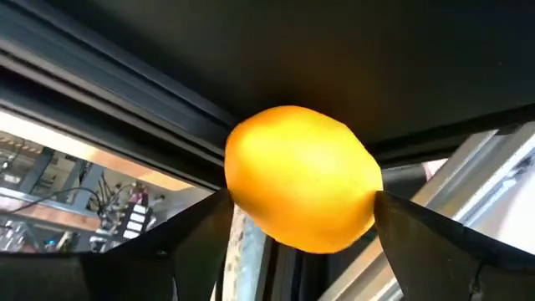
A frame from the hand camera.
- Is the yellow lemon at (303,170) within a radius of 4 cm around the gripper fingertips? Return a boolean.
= True
